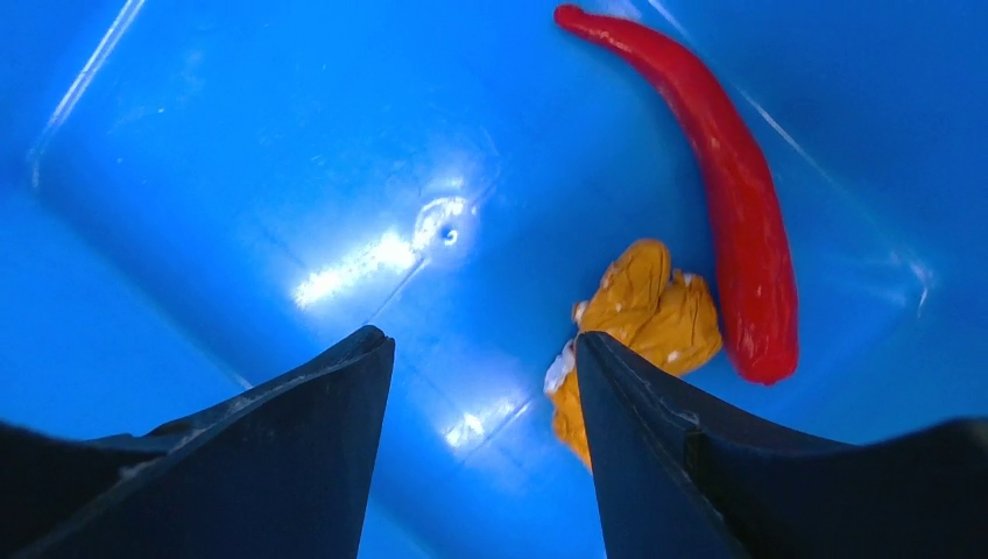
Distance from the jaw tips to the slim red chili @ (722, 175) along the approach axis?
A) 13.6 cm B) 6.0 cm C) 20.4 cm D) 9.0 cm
B) 6.0 cm
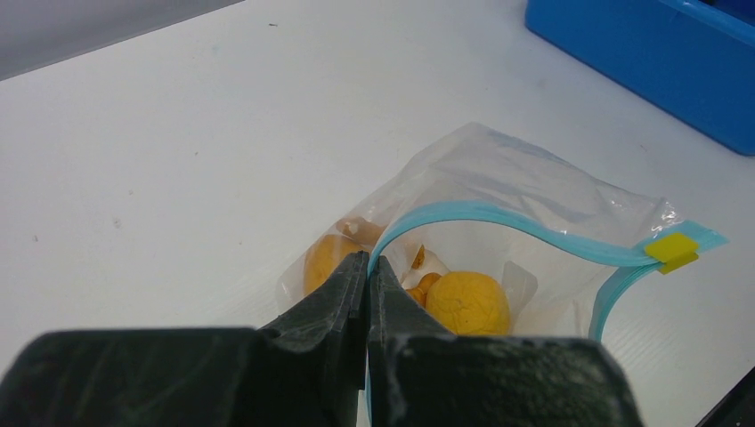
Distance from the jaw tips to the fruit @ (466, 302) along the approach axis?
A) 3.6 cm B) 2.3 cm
A) 3.6 cm
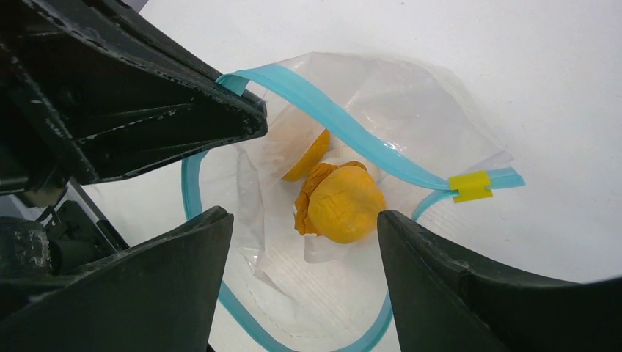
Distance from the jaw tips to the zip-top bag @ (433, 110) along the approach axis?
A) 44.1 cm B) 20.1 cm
B) 20.1 cm
